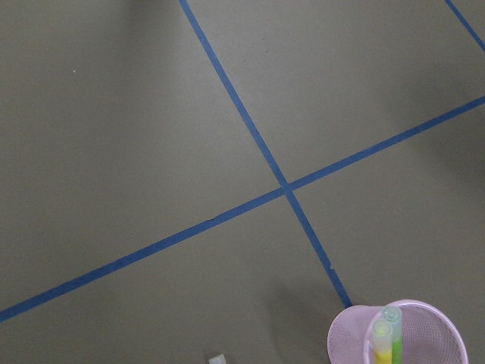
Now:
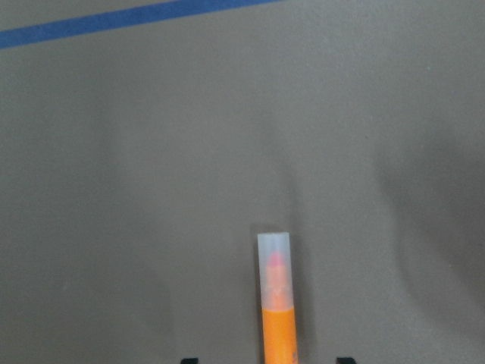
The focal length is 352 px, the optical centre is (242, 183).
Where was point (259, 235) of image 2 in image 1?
[209, 361]
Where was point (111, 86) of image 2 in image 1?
[114, 305]
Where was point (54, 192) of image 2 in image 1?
out of view
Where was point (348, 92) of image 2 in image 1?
[233, 274]
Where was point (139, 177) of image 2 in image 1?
[141, 350]
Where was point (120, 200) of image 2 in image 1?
out of view
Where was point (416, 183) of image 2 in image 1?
[275, 309]
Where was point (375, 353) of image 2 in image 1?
out of view
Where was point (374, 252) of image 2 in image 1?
[266, 350]
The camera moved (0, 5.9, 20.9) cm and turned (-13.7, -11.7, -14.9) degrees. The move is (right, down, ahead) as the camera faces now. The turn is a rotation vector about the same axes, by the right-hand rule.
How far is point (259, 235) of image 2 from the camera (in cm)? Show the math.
In image 1: (209, 361)
Lens distortion: small
Corrected for the turn = (209, 361) rotated by (13.7, 11.7, 14.9) degrees = (250, 261)
Disparity in y = 261 − 235 = 26 px
Pixels from centre = 261 − 183 = 78 px
Depth = (focal length × move down − pixels from centre × move ahead) / disparity = (352 × 5.9 − 78 × 20.9) / 26 = (2076.8 − 1630.2) / 26 = 446.6 / 26 = 17.2 cm
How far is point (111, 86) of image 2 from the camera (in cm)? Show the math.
In image 1: (114, 305)
Lens distortion: small
Corrected for the turn = (114, 305) rotated by (13.7, 11.7, 14.9) degrees = (180, 189)
Disparity in y = 189 − 86 = 103 px
Pixels from centre = 189 − 183 = 6 px
Depth = (focal length × move down − pixels from centre × move ahead) / disparity = (352 × 5.9 − 6 × 20.9) / 103 = (2076.8 − 125.4) / 103 = 1951.4 / 103 = 18.9 cm
